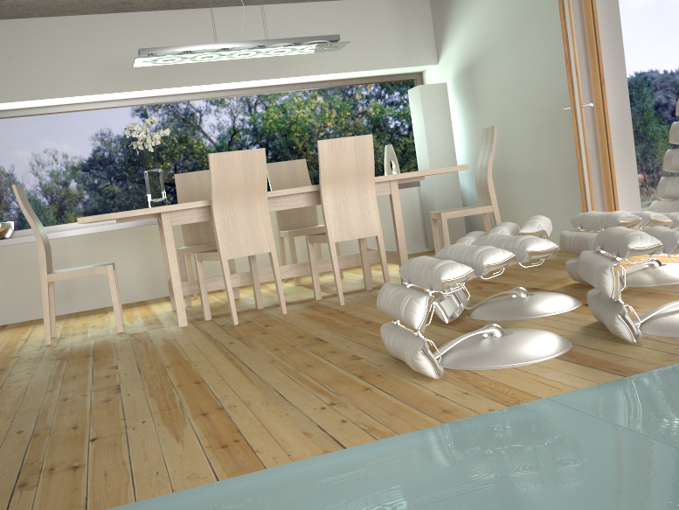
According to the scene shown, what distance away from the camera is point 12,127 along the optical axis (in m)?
6.81

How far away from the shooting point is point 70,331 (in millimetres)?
5394

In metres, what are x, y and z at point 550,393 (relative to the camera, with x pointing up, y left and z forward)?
(-0.42, -0.64, 2.33)

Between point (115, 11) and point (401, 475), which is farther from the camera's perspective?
point (115, 11)

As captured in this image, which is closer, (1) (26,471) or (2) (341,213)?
(1) (26,471)

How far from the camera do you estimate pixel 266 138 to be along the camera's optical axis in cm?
748

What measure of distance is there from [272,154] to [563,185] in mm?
2909

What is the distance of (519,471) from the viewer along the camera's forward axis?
5.79 ft

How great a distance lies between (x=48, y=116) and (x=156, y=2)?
1434 mm

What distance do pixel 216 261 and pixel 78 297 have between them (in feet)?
3.92

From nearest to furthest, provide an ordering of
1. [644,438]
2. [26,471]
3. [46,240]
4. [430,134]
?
[644,438] < [26,471] < [46,240] < [430,134]

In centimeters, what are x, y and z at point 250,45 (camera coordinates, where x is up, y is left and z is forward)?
(145, 62, 539)

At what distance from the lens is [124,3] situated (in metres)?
6.35

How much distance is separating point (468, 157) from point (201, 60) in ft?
9.34

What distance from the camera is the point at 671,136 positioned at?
14.1ft

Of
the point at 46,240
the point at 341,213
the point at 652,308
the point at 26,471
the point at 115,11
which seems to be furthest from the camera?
the point at 115,11

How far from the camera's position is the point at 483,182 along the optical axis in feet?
19.0

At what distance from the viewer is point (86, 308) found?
664 centimetres

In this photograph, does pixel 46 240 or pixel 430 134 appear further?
pixel 430 134

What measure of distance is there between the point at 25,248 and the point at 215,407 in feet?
14.2

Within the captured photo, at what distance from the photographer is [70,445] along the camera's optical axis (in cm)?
255

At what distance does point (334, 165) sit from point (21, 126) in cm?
350

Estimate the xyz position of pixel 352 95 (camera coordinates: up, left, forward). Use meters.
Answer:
(1.59, -0.13, 7.73)
